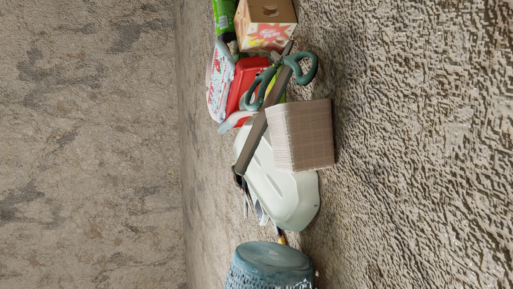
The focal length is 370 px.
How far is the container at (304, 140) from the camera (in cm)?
60.6
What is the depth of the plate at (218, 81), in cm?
104.4
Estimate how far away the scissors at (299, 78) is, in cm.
65.3
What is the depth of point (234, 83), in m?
0.772
